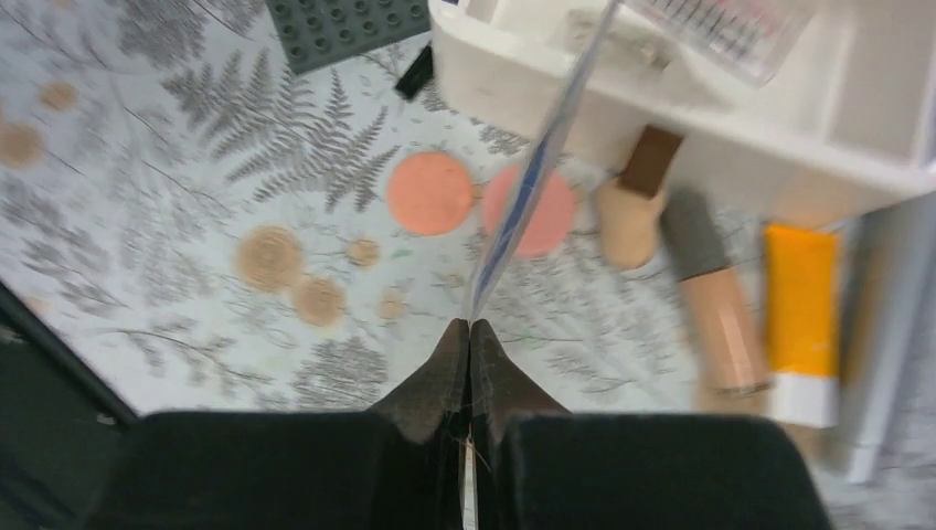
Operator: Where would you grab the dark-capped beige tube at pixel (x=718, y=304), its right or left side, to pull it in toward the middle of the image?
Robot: Left.
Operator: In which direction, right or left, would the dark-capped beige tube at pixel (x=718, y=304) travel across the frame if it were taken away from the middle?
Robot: Right.
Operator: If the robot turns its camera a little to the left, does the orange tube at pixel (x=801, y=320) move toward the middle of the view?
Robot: No.
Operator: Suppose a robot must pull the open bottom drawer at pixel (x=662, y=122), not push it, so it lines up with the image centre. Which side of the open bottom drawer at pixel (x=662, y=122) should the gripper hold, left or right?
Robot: Left.
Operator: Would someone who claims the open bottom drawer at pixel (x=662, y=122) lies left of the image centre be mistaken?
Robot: Yes.
